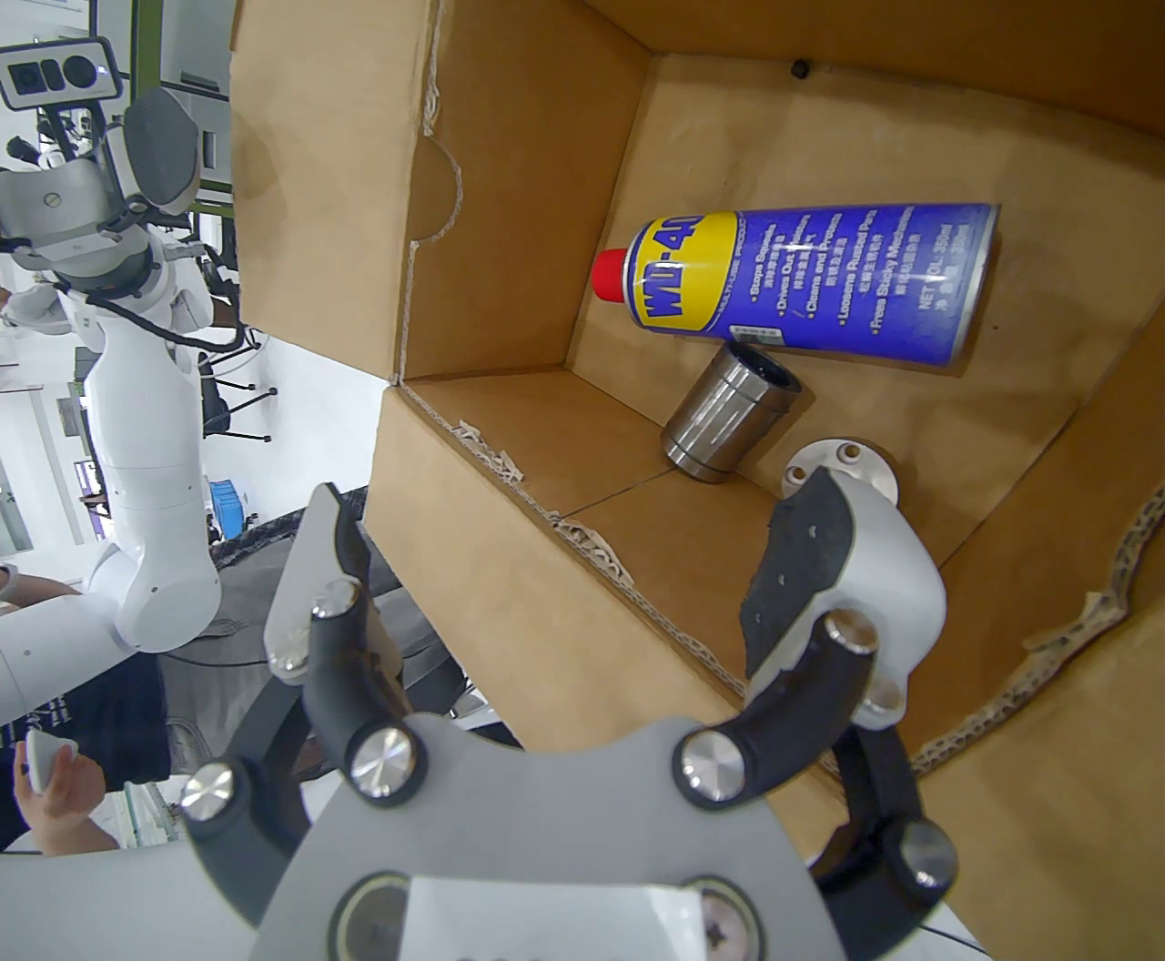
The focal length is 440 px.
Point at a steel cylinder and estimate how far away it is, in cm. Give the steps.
Position in the image: (727, 414)
Opposite edges: (686, 474), (771, 357)
Apparent size = √((771 − 686)² + (474 − 357)²) = 145 px
Real size ≈ 8.3 cm
Distance from the camera = focal length × real size / apparent size = 440 × 8.3 / 145 = 25.2 cm
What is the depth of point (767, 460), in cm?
27.2
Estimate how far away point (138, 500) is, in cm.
40.6
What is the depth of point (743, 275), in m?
0.199
